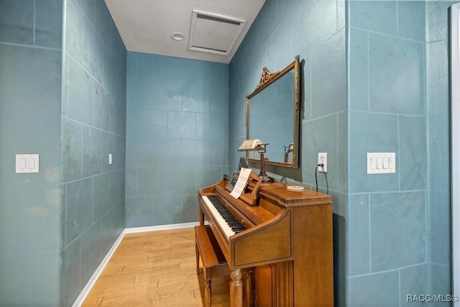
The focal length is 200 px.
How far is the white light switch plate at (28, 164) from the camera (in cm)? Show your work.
Edge pixels: (15, 163), (39, 163)
True span: about 15.3 cm
Apparent span = 39 - 15 = 24 px
Depth = focal length * true span / apparent span = 200 * 15.3 / 24 = 127.5 cm
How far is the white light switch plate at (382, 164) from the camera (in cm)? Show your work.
Edge pixels: (366, 163), (395, 163)
True span: about 17.6 cm
Apparent span = 395 - 366 = 29 px
Depth = focal length * true span / apparent span = 200 * 17.6 / 29 = 121.4 cm
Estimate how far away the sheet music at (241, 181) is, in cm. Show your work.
Edge pixels: (247, 168), (234, 198)
True span: about 28.4 cm
Apparent span = sqrt((247 - 234)^2 + (198 - 168)^2) = 33 px
Depth = focal length * true span / apparent span = 200 * 28.4 / 33 = 172.1 cm
